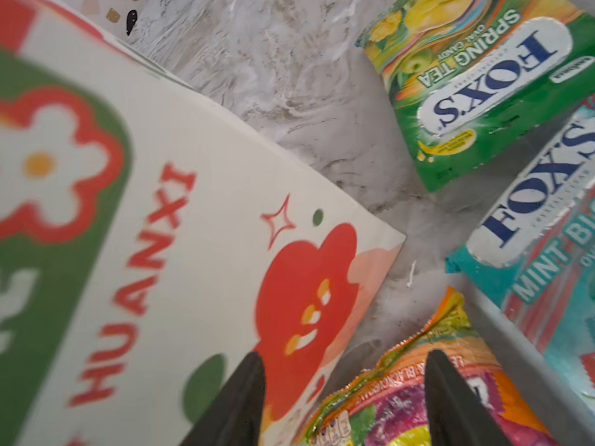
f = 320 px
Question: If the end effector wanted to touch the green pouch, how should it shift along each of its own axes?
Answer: 9.8 cm to the right, 6.4 cm up and 17.0 cm forward

